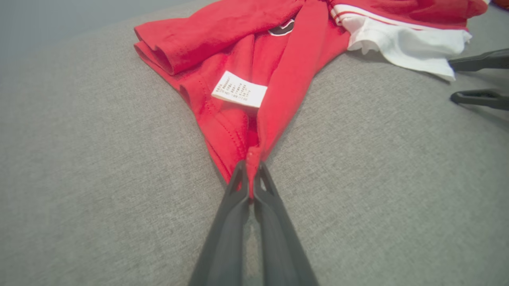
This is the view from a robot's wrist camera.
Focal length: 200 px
Carrying the grey fabric cushion seen at <387, 163> to the white label means a horizontal move to the left in the frame.
Vertical direction of the grey fabric cushion seen at <387, 163> from the white label in the frame: down
